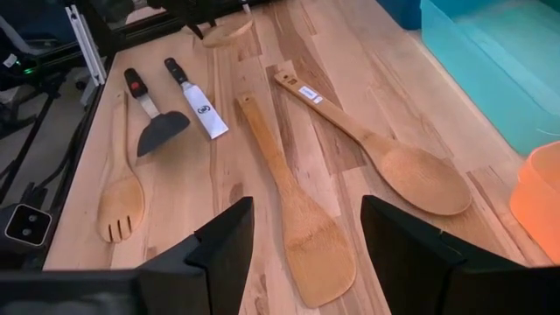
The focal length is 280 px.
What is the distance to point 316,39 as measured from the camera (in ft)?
1.553

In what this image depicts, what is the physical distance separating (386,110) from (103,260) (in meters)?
0.379

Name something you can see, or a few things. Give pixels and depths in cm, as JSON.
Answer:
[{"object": "flat wooden spatula", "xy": [293, 206], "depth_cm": 30.6}, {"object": "round-bowled wooden spoon", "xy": [386, 148], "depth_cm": 31.2}]

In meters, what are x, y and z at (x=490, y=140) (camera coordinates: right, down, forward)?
(0.218, -0.019, 0.298)

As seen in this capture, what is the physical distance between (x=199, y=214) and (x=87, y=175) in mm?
208

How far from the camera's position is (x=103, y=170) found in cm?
40.6

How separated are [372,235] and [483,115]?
0.999 ft

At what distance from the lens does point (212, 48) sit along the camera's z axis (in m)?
0.530

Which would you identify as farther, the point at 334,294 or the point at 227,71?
the point at 227,71

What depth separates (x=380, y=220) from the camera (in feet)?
0.291

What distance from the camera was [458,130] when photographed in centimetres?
31.3

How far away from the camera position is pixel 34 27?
169.7cm

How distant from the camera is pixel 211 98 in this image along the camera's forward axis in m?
0.446

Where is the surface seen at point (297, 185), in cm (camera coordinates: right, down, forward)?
(1.4, 3.1, 32.0)

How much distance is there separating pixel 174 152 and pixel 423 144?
12.55 inches

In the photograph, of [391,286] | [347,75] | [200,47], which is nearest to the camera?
[391,286]

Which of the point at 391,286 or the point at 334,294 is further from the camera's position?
the point at 334,294

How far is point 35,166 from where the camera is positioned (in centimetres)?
180.5
